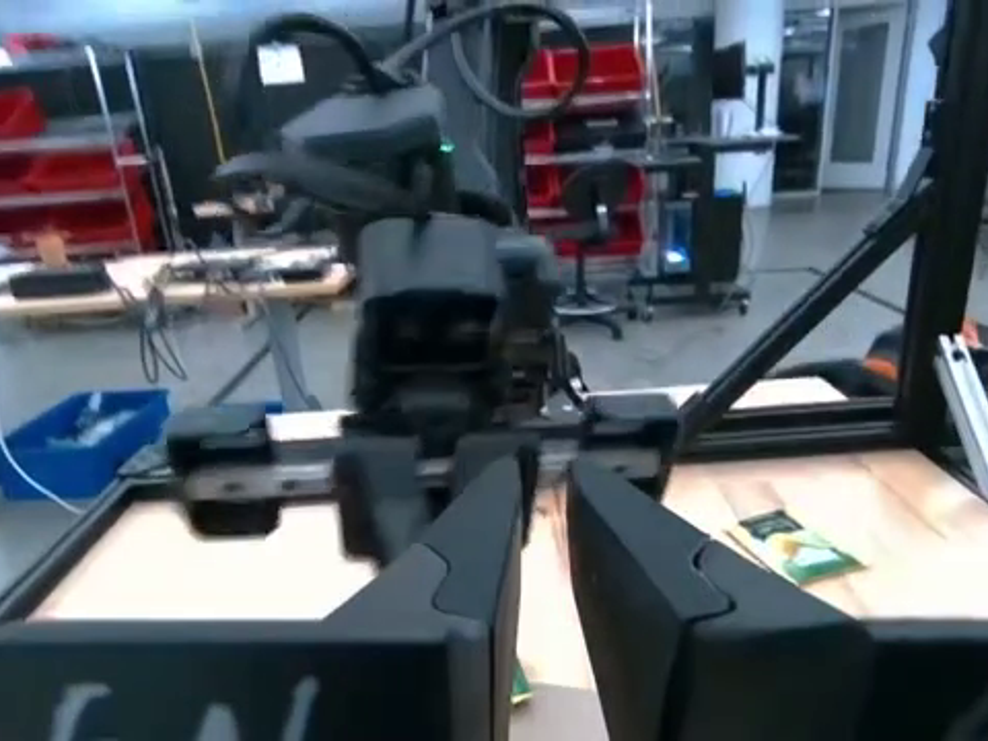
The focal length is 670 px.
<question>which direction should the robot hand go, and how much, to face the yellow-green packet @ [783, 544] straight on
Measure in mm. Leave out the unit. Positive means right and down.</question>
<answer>(205, 224)</answer>
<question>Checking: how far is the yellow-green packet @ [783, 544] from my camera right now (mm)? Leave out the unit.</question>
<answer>481</answer>
